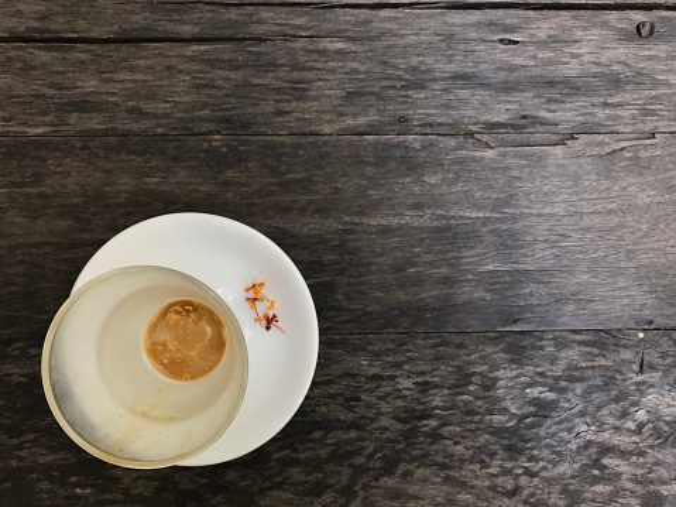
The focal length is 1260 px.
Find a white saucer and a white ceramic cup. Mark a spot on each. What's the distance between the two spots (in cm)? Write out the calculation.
White saucer: pixel (229, 278), depth ≈ 66.5 cm
White ceramic cup: pixel (127, 377), depth ≈ 63.8 cm
Gap in the image plane ≈ 7.0 cm
Depth gap = 66.5 - 63.8 = 2.7 cm
Distance = √(gap in the image plane² + depth gap²) = √(7.0² + 2.7²) = 7.5 cm
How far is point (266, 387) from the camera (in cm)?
67.4
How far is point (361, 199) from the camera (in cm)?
73.2
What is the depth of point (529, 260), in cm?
73.6
